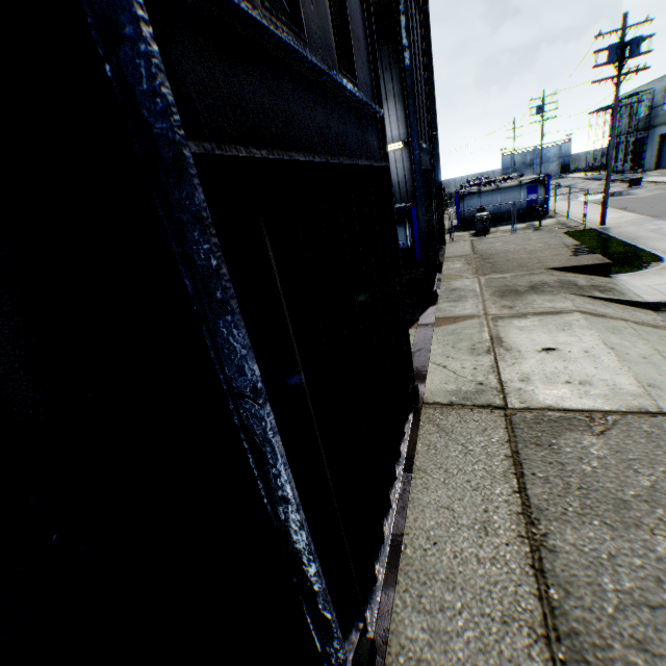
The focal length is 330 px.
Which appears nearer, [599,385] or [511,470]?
[511,470]

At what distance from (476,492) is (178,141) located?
16.8ft

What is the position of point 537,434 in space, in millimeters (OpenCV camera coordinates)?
(3284, 1629, 5348)

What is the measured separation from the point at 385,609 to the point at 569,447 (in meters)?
3.55

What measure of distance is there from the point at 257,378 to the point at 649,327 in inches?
431

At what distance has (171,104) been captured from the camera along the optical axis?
123 cm

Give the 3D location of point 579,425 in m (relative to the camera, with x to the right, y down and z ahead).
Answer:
(3.96, 1.48, 5.36)

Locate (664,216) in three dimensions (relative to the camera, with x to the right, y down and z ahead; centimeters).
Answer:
(1952, -683, 1961)

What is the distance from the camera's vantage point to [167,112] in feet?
4.00

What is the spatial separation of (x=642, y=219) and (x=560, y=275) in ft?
42.0

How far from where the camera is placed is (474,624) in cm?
328

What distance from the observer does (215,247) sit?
4.65ft

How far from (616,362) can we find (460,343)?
3.09 meters

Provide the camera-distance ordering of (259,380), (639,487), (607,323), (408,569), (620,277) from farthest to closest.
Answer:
1. (620,277)
2. (607,323)
3. (639,487)
4. (408,569)
5. (259,380)

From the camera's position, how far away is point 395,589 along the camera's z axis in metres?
3.70

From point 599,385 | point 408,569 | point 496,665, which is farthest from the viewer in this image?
point 599,385

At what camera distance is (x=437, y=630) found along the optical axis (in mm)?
3295

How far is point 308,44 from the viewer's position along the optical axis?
8.68 feet

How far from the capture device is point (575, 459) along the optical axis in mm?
4785

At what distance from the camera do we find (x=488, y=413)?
6016 millimetres

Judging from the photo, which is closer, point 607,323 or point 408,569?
point 408,569

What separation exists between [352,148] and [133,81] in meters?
2.82

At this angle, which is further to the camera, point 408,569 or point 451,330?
point 451,330
